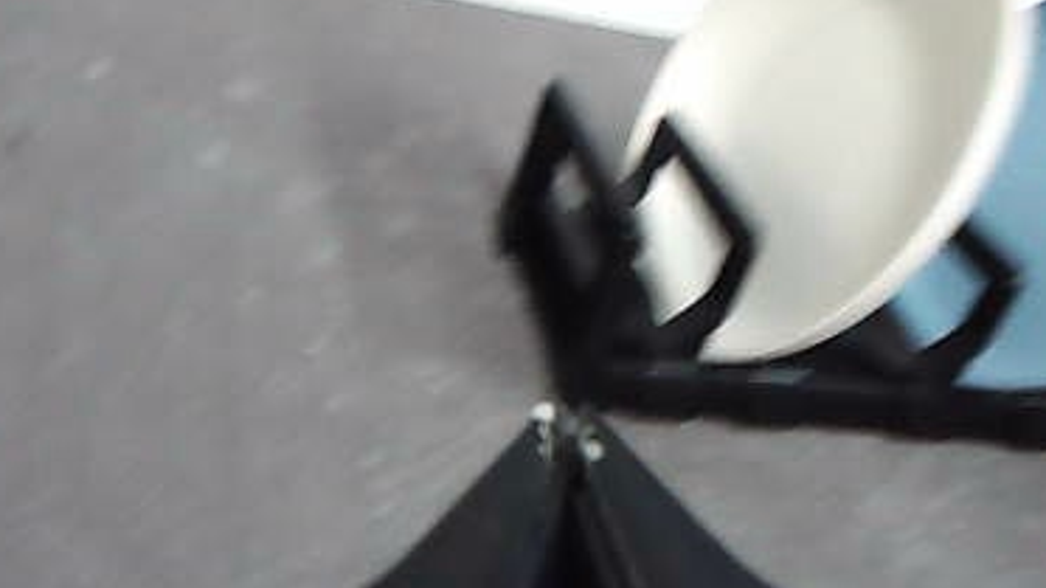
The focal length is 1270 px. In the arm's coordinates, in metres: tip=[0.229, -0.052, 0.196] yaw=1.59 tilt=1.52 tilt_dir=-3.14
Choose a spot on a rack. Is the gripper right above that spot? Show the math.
Rack: at (884, 375)
Where the gripper would land: below the picture
Offset right in the picture ≈ 0.178 m
Offset up in the picture ≈ 0.339 m
Picture right, in the arm's axes = (cos(yaw), sin(yaw)) = (cos(1.59), sin(1.59)) = (-0.019, 1.000)
Picture up, in the arm's axes = (-sin(yaw), cos(yaw)) = (-1.000, -0.019)
Move = offset right × picture right + offset up × picture up = 0.178 × (-0.019, 1.000) + 0.339 × (-1.000, -0.019) = (-0.342, 0.172) m
Target = tip + move = (0.229, -0.052) + (-0.342, 0.172) = (-0.113, 0.120) m
Length of the move = √((-0.342)² + 0.172²) = 0.383 m
Lined up (within 0.02 m)? 0.383 ≥ 0.02, so no
